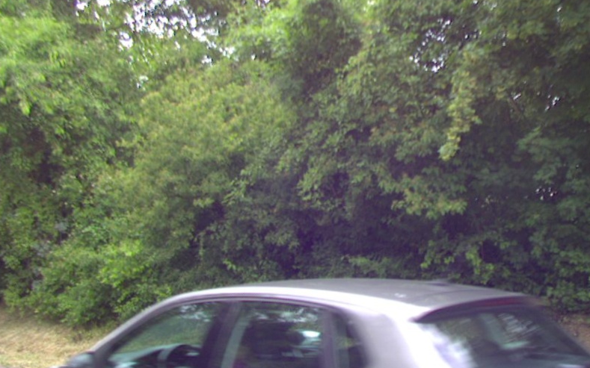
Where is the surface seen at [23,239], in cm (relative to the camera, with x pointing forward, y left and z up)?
(1509, 538, -109)

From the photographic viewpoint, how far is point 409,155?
7.53 meters

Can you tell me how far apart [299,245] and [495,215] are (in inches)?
125

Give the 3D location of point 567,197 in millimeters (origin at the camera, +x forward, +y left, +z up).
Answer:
(8218, -3045, -148)

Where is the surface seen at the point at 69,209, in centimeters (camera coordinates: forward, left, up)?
(1552, 459, -52)

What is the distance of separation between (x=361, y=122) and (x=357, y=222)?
1574mm

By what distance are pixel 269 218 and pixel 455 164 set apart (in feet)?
10.8

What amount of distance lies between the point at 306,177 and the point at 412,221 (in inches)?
63.2

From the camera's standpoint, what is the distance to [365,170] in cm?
841

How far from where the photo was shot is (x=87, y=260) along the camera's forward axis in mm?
12911

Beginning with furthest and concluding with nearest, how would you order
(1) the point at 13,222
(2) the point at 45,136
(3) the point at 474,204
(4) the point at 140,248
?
(2) the point at 45,136 > (1) the point at 13,222 > (4) the point at 140,248 > (3) the point at 474,204

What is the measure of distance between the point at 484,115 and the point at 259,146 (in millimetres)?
4259

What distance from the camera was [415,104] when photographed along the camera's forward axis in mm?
7755

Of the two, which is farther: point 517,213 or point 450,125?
point 517,213

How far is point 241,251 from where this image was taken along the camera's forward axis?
11635 millimetres

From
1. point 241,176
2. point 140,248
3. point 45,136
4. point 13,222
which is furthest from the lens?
point 45,136

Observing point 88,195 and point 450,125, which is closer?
point 450,125

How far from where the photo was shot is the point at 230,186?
34.1 feet

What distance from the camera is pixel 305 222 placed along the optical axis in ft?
33.8

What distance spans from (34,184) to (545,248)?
1102 cm

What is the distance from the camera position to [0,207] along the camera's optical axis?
15822 millimetres

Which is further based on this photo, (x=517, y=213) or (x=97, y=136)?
(x=97, y=136)

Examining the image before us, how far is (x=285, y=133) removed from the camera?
10.2 metres
